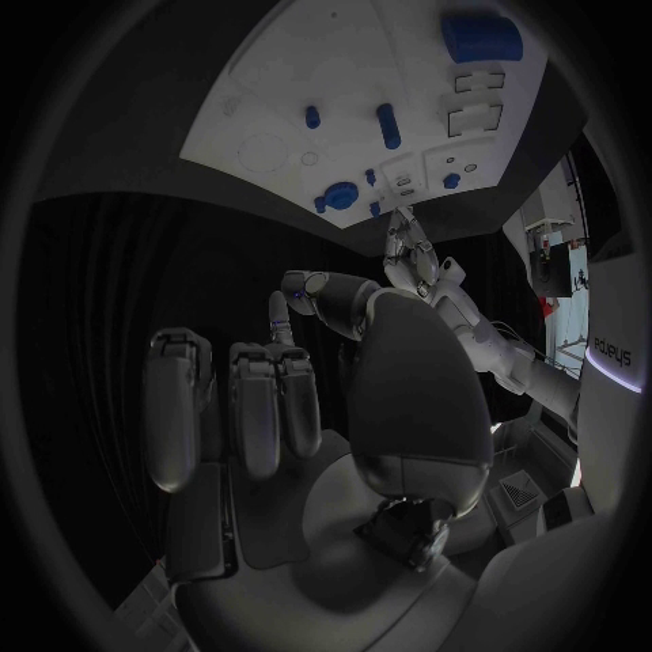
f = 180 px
Measured from the camera, the farther of the spot at (x=364, y=231) and the spot at (x=387, y=129) is the spot at (x=364, y=231).
The estimated depth of the spot at (x=457, y=222) from the camera is 43.5 centimetres.
The range from the camera to the spot at (x=272, y=197) is 27.7 centimetres.
